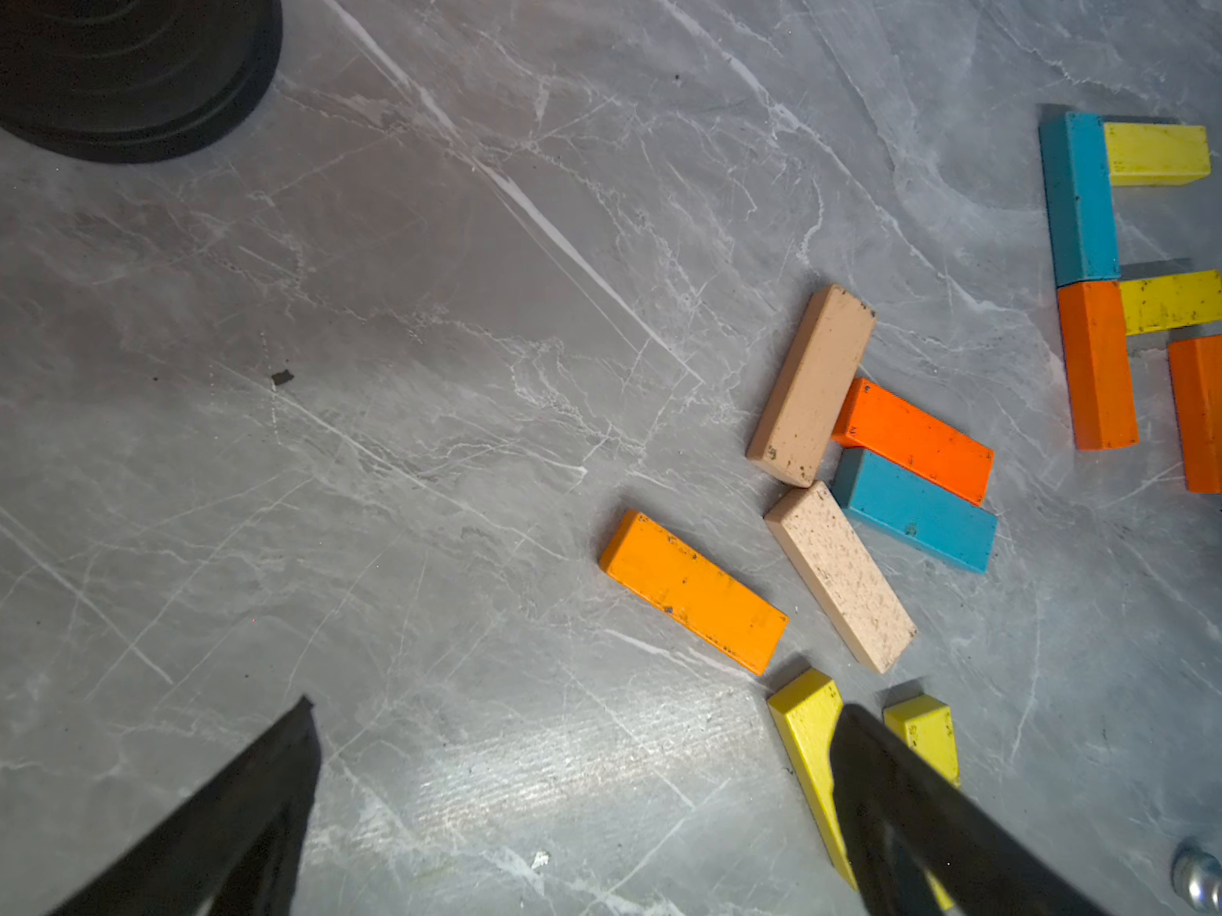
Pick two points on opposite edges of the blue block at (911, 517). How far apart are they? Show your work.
Actual span ~ 3.0 cm
Edges: (902, 539), (928, 481)
Span in the image = sqrt((928 - 902)**2 + (539 - 481)**2) = 64 px
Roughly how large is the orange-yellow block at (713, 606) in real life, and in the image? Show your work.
Actual span ~ 8.8 cm
Edges: (614, 536), (775, 649)
Span in the image = sqrt((775 - 614)**2 + (649 - 536)**2) = 197 px
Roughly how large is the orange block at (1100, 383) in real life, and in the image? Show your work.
Actual span ~ 8.8 cm
Edges: (1088, 282), (1108, 448)
Span in the image = sqrt((1108 - 1088)**2 + (448 - 282)**2) = 167 px
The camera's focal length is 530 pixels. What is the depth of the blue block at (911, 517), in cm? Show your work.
Distance = focal length * actual span / span in the image = 530 * 3.0 / 64 = 24.8 cm
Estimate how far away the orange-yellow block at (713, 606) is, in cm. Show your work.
Distance = focal length * actual span / span in the image = 530 * 8.8 / 197 = 23.7 cm
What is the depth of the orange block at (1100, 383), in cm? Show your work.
Distance = focal length * actual span / span in the image = 530 * 8.8 / 167 = 27.9 cm
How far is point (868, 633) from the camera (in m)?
0.25
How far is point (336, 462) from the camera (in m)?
0.20
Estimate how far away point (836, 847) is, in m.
0.24
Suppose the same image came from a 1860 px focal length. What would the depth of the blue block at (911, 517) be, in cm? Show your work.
Distance = focal length * actual span / span in the image = 1860 * 3.0 / 64 = 87.2 cm
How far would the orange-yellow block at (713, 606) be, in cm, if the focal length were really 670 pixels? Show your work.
Distance = focal length * actual span / span in the image = 670 * 8.8 / 197 = 29.9 cm
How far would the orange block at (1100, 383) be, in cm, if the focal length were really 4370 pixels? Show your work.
Distance = focal length * actual span / span in the image = 4370 * 8.8 / 167 = 230.3 cm
